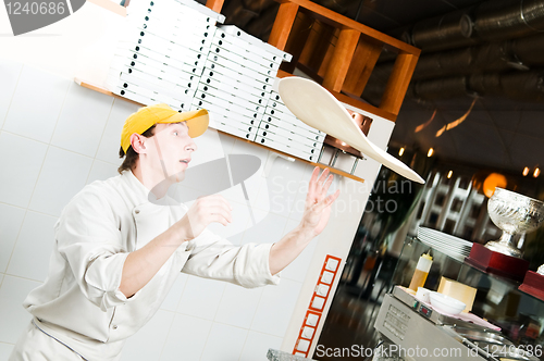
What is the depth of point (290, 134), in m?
2.721
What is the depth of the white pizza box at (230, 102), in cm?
253.5
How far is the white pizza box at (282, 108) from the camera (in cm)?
267.2
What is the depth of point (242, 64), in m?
2.533
